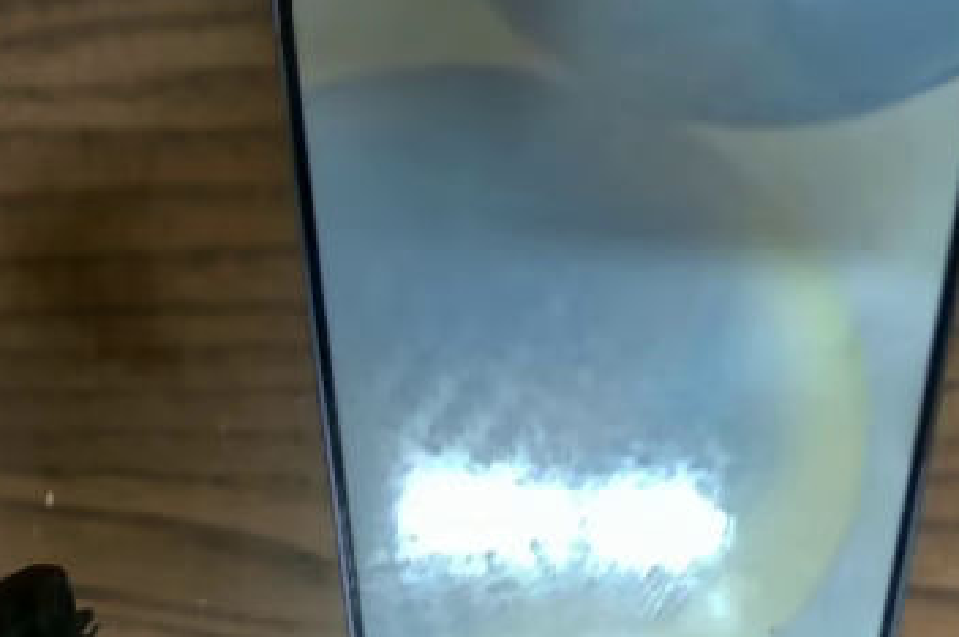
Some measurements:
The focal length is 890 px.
The remaining forward travel before the fingers are even with the phone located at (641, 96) is 1 in.
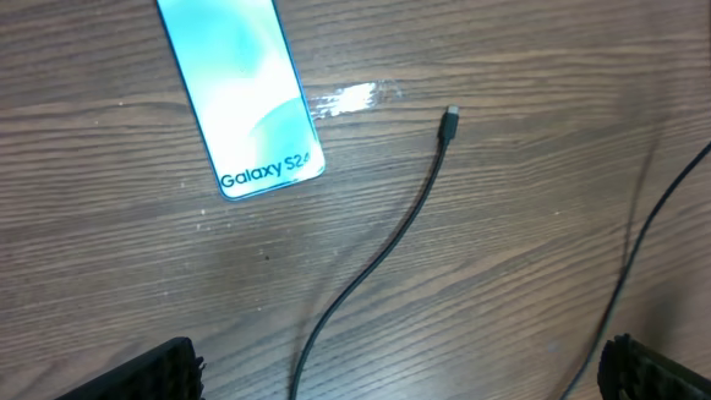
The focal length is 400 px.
The remaining forward travel before the fingers are even with the phone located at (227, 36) is 9 in.
